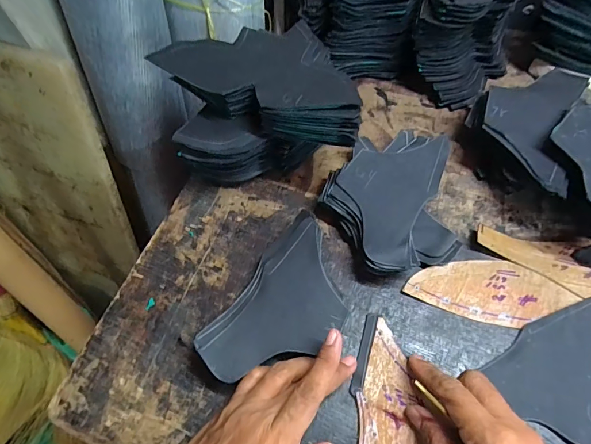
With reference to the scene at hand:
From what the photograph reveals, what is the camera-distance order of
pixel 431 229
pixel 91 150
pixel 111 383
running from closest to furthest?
pixel 111 383 < pixel 431 229 < pixel 91 150

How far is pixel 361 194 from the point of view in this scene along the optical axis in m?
0.344

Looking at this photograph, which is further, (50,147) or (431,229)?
(50,147)

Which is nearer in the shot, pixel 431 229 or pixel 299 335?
pixel 299 335

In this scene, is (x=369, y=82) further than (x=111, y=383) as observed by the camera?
Yes

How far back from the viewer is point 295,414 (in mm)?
235

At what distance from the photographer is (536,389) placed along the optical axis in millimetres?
284

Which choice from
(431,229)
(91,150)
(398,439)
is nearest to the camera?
(398,439)

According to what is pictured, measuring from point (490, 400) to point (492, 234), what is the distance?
156 mm

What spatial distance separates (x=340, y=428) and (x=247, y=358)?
0.088 m

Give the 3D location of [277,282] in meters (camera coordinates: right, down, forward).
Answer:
(-0.015, 0.052, 0.318)

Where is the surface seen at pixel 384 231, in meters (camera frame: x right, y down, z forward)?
(0.078, 0.008, 0.325)

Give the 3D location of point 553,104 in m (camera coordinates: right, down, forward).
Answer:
(0.251, -0.114, 0.358)

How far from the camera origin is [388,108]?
0.444 meters

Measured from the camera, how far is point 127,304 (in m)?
0.334

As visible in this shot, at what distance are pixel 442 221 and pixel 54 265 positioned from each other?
732mm

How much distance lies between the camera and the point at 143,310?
0.331 metres

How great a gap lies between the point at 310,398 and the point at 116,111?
0.403 m

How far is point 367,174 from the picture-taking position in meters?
0.353

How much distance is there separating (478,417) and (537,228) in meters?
0.215

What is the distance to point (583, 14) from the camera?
38.1 centimetres

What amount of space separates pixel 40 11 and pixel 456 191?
476mm

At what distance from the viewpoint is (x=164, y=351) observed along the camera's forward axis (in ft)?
1.027
